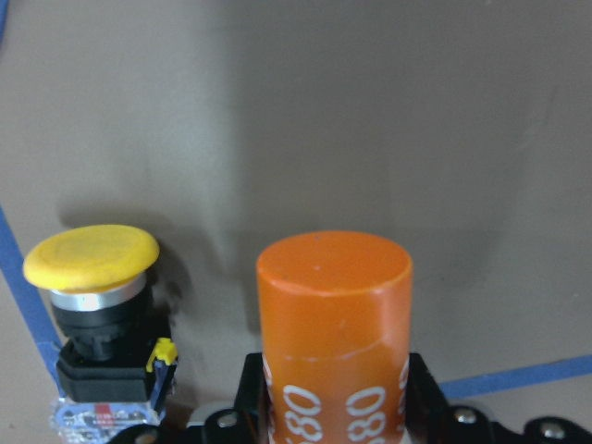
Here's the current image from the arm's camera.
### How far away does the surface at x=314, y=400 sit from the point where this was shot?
11.5 centimeters

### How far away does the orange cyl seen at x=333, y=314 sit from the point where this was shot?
11.0 centimeters

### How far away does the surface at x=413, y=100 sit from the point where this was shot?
14.3 centimeters

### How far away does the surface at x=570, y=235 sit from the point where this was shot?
16.1 centimeters

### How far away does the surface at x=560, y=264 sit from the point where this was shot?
16.4 centimeters

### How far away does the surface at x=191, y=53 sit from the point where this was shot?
13.7 centimeters

